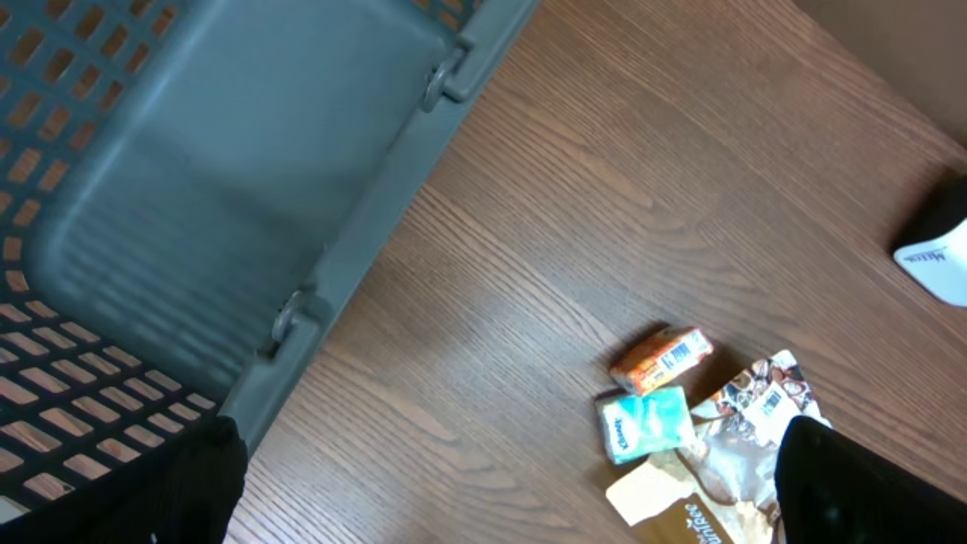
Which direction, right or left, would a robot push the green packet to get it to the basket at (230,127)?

left

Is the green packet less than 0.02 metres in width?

no

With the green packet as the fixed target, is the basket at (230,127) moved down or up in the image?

down

